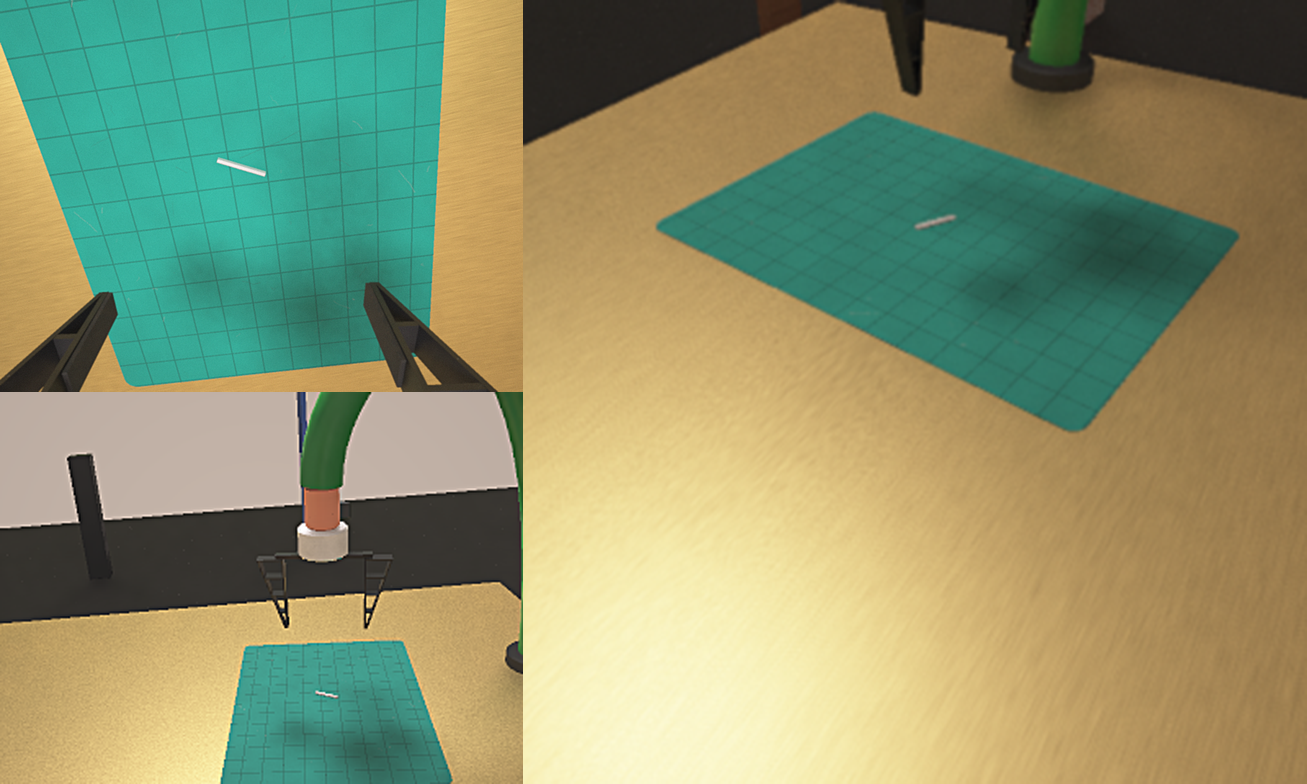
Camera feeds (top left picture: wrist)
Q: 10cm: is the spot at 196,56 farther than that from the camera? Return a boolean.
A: true
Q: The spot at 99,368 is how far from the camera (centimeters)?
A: 32.9cm
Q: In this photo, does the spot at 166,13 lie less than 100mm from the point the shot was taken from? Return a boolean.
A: false
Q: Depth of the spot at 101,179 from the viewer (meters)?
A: 0.261m
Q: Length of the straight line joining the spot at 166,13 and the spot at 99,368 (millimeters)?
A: 304mm
